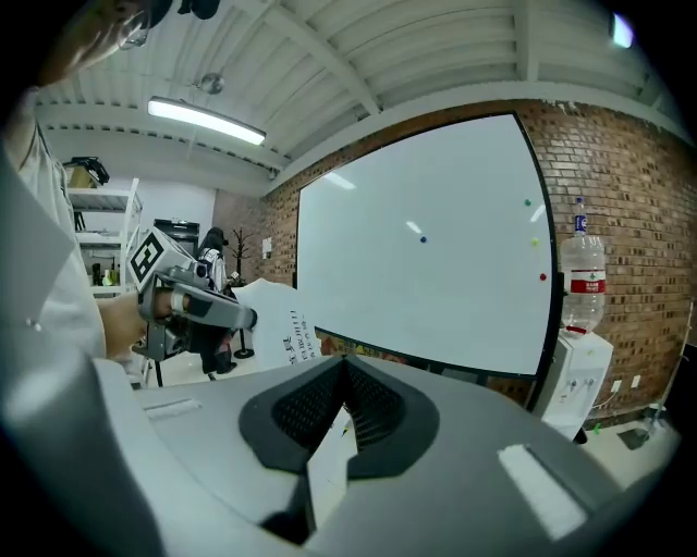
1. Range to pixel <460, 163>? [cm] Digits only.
42.2
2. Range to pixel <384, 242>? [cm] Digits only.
61.5
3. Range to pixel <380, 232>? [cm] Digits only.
62.6
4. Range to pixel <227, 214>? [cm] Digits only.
358.1
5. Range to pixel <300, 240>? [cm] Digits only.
97.3
